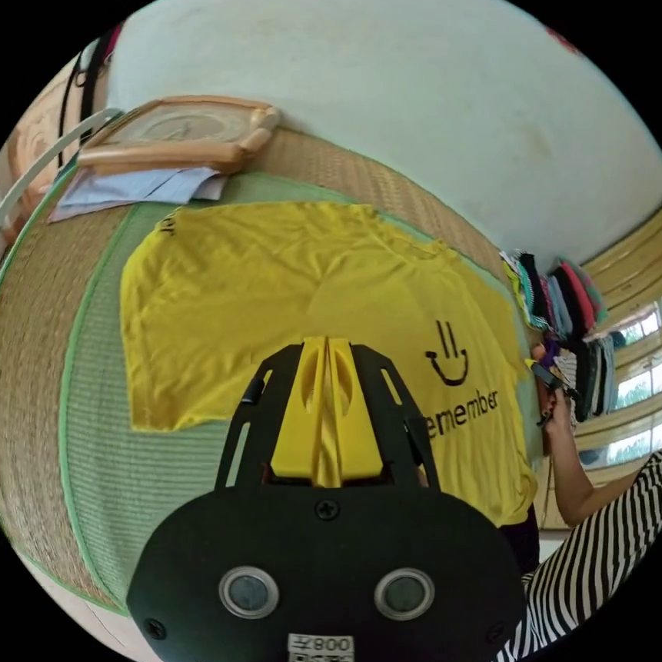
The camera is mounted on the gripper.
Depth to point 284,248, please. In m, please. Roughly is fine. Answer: 0.24 m
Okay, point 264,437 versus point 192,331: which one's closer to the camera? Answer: Point 264,437
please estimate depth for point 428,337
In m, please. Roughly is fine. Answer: 0.29 m
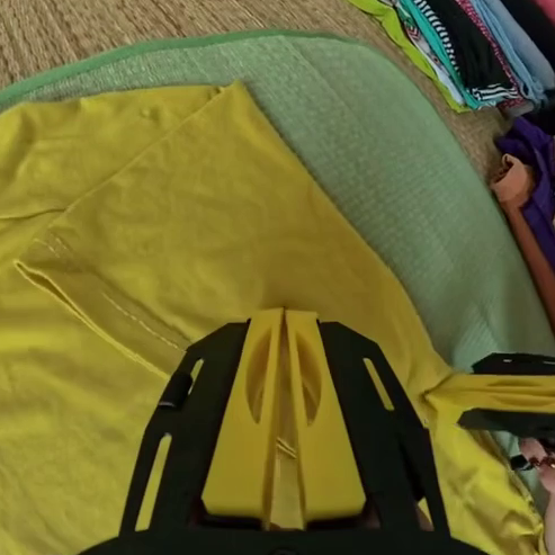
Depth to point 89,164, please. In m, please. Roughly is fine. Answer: 0.13 m
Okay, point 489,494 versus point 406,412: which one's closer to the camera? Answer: Point 406,412
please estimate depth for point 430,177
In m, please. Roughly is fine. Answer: 0.27 m
